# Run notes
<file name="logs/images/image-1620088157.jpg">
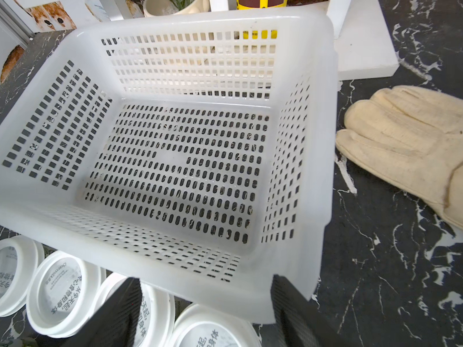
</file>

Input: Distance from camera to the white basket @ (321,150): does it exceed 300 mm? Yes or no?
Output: No
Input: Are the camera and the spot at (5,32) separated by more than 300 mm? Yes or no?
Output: Yes
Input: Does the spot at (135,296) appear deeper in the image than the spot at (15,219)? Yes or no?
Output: No
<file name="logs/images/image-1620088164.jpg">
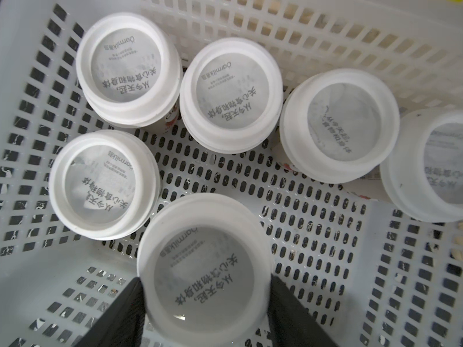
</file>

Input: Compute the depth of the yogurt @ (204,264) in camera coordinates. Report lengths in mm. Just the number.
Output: 83
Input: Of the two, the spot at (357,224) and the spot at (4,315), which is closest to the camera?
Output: spot at (4,315)
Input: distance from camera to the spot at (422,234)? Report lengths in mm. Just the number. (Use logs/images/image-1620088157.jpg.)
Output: 220
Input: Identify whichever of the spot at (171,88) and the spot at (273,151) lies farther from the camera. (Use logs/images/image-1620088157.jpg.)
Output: spot at (171,88)
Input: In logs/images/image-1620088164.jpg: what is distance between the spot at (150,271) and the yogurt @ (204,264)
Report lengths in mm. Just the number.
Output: 23
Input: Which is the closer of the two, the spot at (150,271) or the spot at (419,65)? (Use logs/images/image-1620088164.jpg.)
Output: spot at (150,271)
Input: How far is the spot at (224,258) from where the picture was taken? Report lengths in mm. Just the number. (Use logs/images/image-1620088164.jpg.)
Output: 84
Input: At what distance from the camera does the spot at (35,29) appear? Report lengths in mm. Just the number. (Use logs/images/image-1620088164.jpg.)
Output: 108
